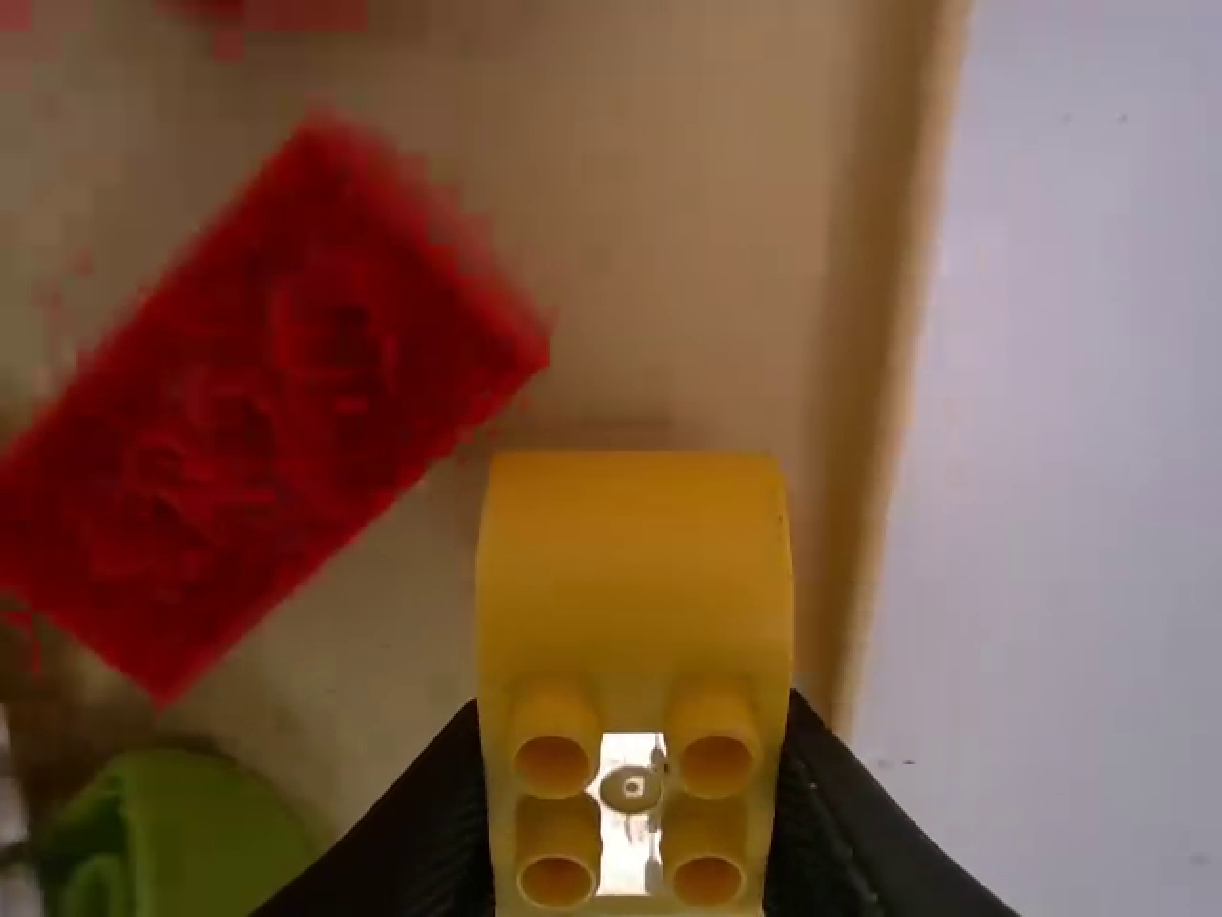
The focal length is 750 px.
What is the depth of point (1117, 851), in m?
0.138
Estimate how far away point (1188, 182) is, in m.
0.096
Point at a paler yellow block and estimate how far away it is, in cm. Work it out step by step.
Pixel: (634, 587)
Edge pixels: (480, 682), (789, 682)
Span in the image = 789 - 480 = 309 px
Actual span ≈ 3.1 cm
Distance = focal length · actual span / span in the image = 750 · 3.1 / 309 = 7.5 cm
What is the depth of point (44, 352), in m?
0.101
